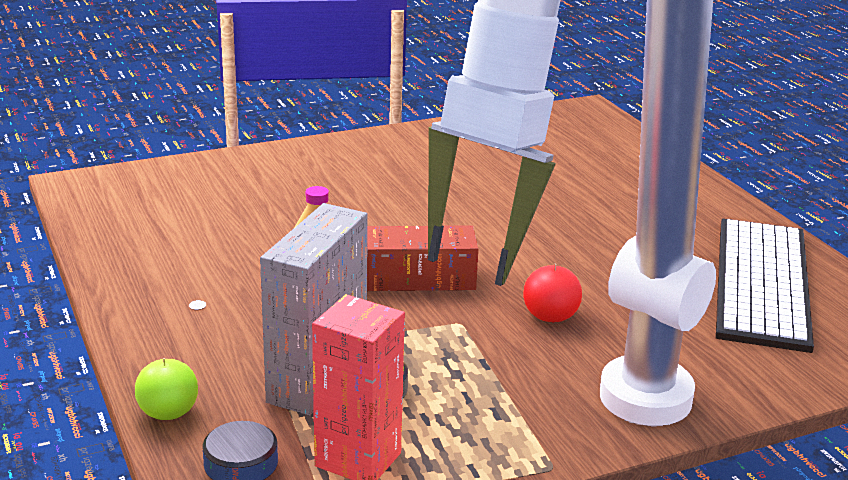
- how much farther the keyboard at (763,286) is than the box at (358,388): 0.46 metres
- camera-to-point at (530,356) distance: 1.61 metres
- depth to the point at (133,221): 1.92 metres
- the point at (726,300) distance from viewpoint: 1.72 metres
- depth reading for the point at (244,455): 1.35 metres
